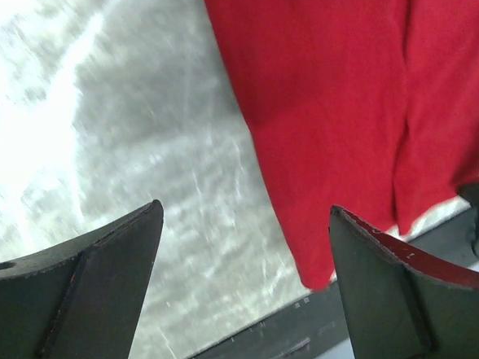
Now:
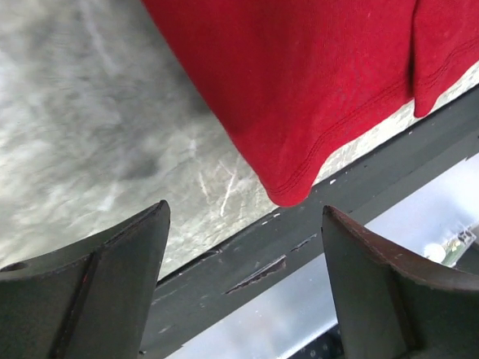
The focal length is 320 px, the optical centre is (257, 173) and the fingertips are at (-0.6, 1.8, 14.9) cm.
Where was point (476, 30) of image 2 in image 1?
[434, 185]
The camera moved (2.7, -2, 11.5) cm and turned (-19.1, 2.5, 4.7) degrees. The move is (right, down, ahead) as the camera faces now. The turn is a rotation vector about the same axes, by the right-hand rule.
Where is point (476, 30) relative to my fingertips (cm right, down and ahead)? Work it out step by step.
Match in image 1: (434, 185)
Lens distortion: small
With the camera's turn undone = (434, 185) rotated by (19.1, -2.5, -4.7) degrees = (421, 62)
Parallax in x = 421 − 476 = -55 px
Pixels from centre = 421 − 257 = 164 px
Depth = (focal length × move right − pixels from centre × move ahead) ÷ parallax = (320 × 2.7 − 164 × 11.5) ÷ (-55) = (864 − 1886) ÷ (-55) = -1022 ÷ (-55) = 18.6 cm
Right of the camera ≈ 12.9 cm
Down from the camera ≈ -8.5 cm
From the fingertips = (right, down, depth) − fingertips = (12.9, -8.5, 18.6) − (-0.6, 1.8, 14.9) = (13.5, -10.3, 3.7) cm
Is that point where the fingertips would close? no
